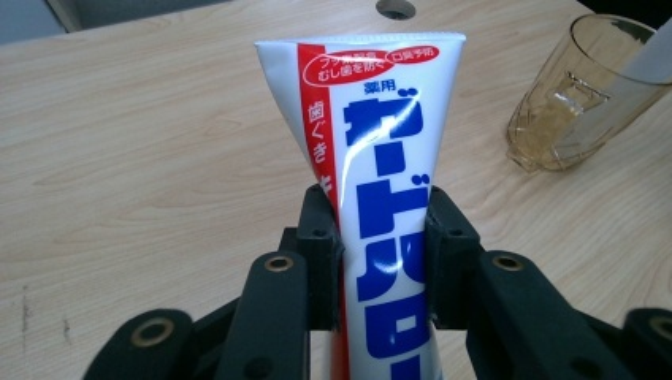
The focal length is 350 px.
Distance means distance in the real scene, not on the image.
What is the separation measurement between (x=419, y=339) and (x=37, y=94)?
14.81 inches

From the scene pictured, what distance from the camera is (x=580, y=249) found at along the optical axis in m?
0.256

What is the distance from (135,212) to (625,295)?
35.0 centimetres

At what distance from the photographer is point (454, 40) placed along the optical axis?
3.25 inches

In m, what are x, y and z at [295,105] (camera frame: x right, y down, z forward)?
(-0.010, -0.021, 0.085)

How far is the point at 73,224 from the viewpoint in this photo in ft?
0.778

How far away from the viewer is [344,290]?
0.085m

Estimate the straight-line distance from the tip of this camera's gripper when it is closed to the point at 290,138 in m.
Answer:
0.192

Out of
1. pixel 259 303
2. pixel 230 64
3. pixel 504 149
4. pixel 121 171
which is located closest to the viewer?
pixel 259 303

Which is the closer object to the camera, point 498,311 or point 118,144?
point 498,311

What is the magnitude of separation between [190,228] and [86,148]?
0.391 feet

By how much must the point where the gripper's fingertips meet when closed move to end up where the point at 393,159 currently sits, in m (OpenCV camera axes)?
(0.004, -0.015, -0.030)

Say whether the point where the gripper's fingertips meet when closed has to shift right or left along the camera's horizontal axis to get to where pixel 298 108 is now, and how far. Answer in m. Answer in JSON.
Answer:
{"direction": "left", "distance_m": 0.019}

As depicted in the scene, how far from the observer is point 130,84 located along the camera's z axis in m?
0.315

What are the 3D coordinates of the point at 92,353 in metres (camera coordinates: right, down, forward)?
(-0.140, 0.094, 0.196)

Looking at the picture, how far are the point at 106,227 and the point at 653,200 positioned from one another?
429mm

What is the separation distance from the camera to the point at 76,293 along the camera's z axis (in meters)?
0.213

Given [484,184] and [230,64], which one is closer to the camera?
[484,184]

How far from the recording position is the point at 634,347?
5.8 centimetres

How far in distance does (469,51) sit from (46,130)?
41.1cm

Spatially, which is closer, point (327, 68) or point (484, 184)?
point (327, 68)

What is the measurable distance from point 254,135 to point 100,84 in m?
0.156

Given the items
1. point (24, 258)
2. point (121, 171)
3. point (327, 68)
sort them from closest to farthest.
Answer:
point (327, 68) → point (24, 258) → point (121, 171)

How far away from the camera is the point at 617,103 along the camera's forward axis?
0.225 m

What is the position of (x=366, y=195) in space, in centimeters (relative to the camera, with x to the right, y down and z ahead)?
(0.7, 0.1, 8.5)

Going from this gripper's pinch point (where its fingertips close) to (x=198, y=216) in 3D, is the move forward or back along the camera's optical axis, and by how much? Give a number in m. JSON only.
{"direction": "forward", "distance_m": 0.134}

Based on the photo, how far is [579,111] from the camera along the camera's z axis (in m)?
0.240
